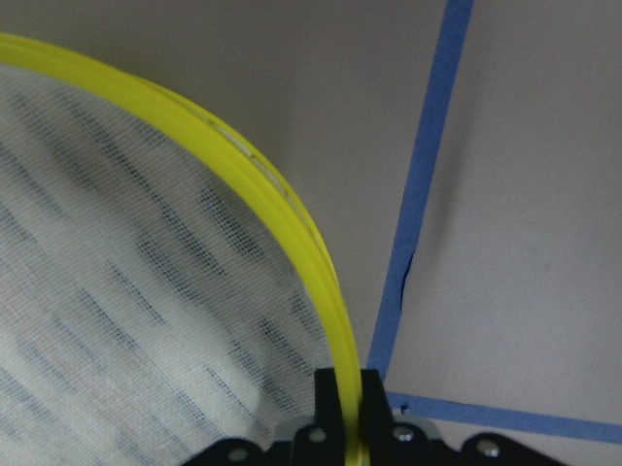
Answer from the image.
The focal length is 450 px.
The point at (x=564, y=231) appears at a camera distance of 7.4 in.
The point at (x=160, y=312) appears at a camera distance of 6.2 in.
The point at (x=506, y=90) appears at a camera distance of 6.8 in.
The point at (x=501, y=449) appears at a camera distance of 4.1 in.
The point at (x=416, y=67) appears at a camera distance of 6.7 in.
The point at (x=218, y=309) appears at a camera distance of 6.2 in.
